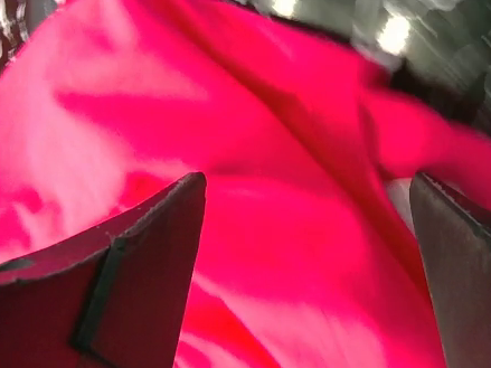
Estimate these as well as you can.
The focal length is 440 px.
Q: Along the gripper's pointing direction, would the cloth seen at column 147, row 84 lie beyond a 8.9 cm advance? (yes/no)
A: no
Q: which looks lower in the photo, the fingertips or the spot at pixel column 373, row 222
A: the spot at pixel column 373, row 222
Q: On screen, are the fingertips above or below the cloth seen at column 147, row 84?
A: below
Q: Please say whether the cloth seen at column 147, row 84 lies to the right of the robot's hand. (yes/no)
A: no
